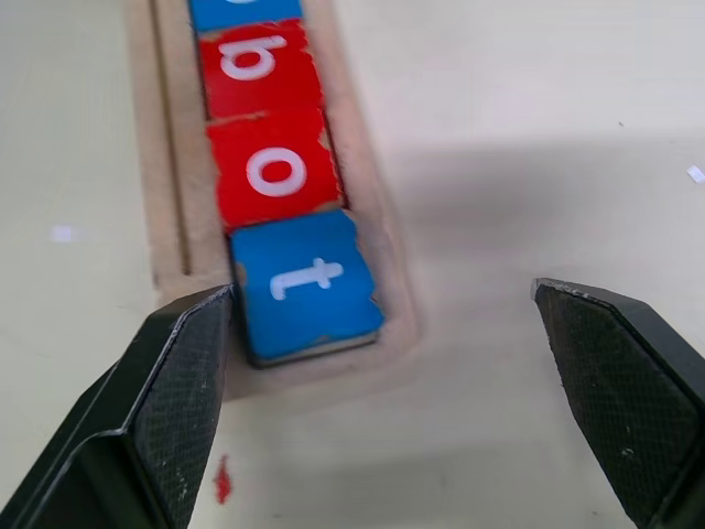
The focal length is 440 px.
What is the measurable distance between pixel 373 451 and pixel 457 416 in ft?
0.07

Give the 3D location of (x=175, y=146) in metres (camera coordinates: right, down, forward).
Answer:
(-0.048, -0.032, 0.119)

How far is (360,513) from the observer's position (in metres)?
0.10

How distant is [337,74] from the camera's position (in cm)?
13.0

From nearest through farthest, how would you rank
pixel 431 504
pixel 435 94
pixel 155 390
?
pixel 155 390 < pixel 431 504 < pixel 435 94

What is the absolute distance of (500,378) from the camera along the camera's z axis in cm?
10.7

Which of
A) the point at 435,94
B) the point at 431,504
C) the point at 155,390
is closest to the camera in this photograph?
the point at 155,390

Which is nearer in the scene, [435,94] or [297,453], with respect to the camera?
[297,453]

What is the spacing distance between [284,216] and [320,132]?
0.086 ft

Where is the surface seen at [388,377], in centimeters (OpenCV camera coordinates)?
(1.0, 2.8, 10.7)

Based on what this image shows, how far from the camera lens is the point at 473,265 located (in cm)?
11.7

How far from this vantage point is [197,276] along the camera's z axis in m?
0.11

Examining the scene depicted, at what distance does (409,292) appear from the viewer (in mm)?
112

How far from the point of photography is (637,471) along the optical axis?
68 mm

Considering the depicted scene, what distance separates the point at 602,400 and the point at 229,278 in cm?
8.3

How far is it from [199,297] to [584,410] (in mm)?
77

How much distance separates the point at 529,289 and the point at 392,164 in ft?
0.17

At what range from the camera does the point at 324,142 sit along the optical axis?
0.12m

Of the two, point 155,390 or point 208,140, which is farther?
point 208,140

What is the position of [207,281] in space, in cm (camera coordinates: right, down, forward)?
(-3.5, 0.5, 10.7)

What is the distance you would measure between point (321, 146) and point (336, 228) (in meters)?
0.02

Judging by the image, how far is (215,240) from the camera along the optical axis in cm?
11.0

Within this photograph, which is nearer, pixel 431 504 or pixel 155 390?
pixel 155 390
